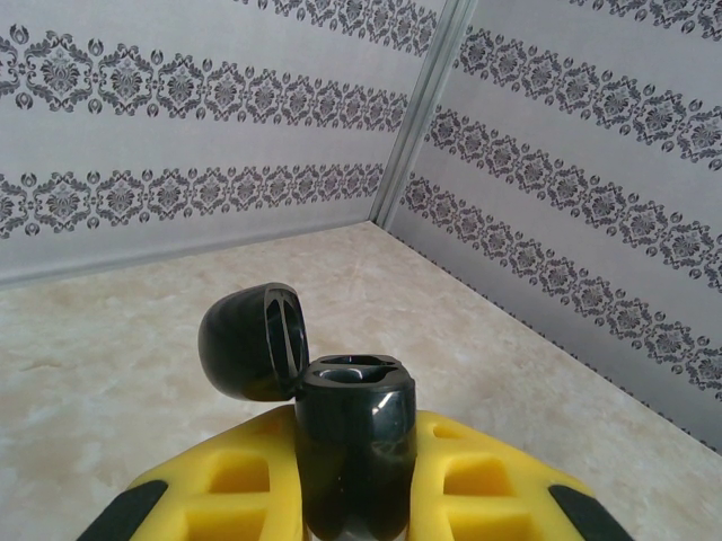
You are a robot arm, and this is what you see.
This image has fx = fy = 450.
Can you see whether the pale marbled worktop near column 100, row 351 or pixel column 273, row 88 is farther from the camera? pixel column 273, row 88
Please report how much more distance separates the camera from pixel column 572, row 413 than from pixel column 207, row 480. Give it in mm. 485 mm
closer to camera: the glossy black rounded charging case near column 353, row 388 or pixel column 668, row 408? the glossy black rounded charging case near column 353, row 388
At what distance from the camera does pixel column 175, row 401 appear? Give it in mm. 390 mm
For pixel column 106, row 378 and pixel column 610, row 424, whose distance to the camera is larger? pixel column 610, row 424
